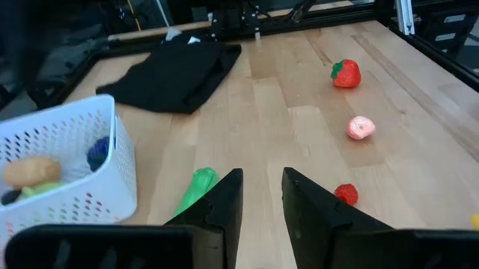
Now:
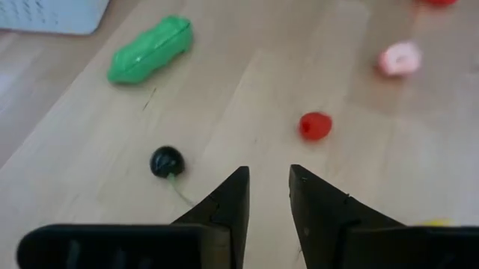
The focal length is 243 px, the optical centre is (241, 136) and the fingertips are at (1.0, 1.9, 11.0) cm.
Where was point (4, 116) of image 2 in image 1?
out of view
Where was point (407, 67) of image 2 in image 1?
[369, 129]
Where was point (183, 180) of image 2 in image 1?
out of view
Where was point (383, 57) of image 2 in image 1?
[351, 130]
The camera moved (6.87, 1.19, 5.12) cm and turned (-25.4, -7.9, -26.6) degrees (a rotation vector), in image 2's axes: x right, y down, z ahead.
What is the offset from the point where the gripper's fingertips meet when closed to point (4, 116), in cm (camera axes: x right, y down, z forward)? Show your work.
In image 1: out of view, so can't triangulate
Depth ≈ 19.7 cm
Right of the camera ≈ -19.4 cm
Down from the camera ≈ -1.6 cm
Offset = (right, down, depth) - fingertips = (-19.4, -1.6, 19.7) - (1.0, 1.9, 11.0) = (-20.4, -3.5, 8.7) cm
Between the fingers? no
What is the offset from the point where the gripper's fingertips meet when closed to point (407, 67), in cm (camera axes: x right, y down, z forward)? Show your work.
In image 1: (369, 129)
Lens distortion: small
With the camera's turn undone = (369, 129) rotated by (25.4, 7.9, 26.6) degrees = (439, 91)
Parallax in x = 439 - 407 = 32 px
Pixels from centre = 439 - 241 = 198 px
Depth = (focal length · move right - pixels from centre · move ahead) / parallax = (243 · 6.87 - 198 · 5.12) / 32 = (1669.41 - 1013.76) / 32 = 655.65 / 32 = 20.5 cm
Right of the camera ≈ 14.1 cm
Down from the camera ≈ -6.0 cm
Offset = (right, down, depth) - fingertips = (14.1, -6.0, 20.5) - (1.0, 1.9, 11.0) = (13.1, -7.9, 9.5) cm
Between the fingers? no
